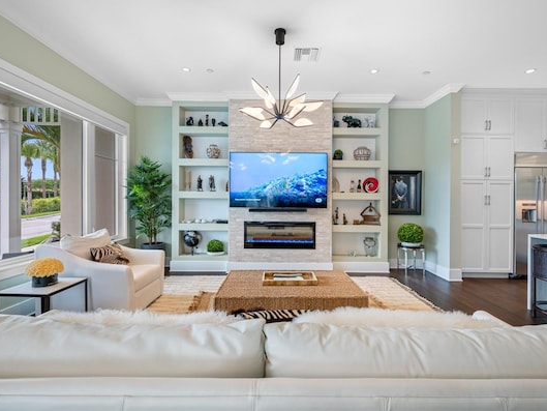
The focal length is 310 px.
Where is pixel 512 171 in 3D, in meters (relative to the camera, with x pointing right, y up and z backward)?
(3.64, 0.52, -4.69)

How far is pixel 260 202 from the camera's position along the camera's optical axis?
4912mm

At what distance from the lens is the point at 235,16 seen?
2817mm

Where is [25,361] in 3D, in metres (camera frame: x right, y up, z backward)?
(-0.65, -0.41, -0.82)

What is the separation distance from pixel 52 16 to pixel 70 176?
1.83 metres

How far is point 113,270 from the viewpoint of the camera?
2856mm

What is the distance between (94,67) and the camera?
3986 mm

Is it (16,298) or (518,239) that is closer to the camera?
(16,298)

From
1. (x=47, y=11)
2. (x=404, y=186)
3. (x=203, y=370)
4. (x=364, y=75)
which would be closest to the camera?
(x=203, y=370)

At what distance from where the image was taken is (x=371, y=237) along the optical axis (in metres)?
5.29

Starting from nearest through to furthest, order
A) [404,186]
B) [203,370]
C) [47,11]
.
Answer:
1. [203,370]
2. [47,11]
3. [404,186]

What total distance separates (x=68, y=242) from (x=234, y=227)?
7.87 feet

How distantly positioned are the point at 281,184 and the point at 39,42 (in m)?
3.32

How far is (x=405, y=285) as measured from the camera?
14.2ft

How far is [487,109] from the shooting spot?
4682 millimetres

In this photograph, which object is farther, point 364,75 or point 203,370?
point 364,75

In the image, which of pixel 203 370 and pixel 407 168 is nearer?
pixel 203 370

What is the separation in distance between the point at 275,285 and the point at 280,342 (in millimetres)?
2149

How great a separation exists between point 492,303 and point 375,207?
7.18 feet

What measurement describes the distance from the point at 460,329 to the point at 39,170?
4.04m

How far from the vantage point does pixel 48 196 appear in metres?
3.55

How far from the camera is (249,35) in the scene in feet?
10.3

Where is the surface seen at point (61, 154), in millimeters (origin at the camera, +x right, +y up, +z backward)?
(-2563, 614, -3778)
